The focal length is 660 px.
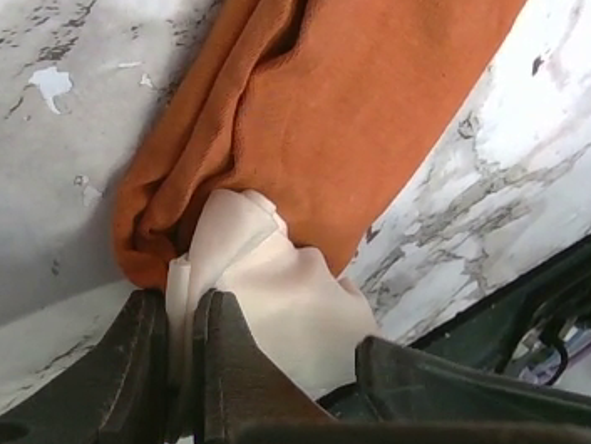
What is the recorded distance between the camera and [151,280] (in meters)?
0.152

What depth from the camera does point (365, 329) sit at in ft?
0.600

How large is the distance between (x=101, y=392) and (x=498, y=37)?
144mm

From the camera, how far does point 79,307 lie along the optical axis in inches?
5.92

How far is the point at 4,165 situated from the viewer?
11.4 cm

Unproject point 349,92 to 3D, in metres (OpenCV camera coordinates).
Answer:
(0.012, -0.031, 0.160)

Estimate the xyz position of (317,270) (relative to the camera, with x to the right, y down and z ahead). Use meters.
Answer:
(0.005, 0.013, 0.174)

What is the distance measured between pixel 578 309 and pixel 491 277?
0.458ft

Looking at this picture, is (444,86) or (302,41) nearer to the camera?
(302,41)

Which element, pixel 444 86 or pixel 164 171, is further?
pixel 444 86

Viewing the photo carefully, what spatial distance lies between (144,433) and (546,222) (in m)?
0.289

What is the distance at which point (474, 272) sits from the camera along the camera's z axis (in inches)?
12.25

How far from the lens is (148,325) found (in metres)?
0.113

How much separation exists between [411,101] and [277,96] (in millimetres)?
46

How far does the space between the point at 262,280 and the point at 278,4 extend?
0.211 feet

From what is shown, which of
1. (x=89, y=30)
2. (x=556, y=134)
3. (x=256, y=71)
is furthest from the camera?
(x=556, y=134)

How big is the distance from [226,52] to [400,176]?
3.07 inches

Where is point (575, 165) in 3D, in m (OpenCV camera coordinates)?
(0.125, -0.026, 0.311)

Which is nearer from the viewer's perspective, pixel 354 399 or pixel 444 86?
pixel 444 86

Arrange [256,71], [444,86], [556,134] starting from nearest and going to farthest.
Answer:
[256,71], [444,86], [556,134]

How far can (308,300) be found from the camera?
0.168 meters

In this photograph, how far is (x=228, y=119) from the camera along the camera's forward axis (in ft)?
0.439

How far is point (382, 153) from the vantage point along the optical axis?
7.13 inches
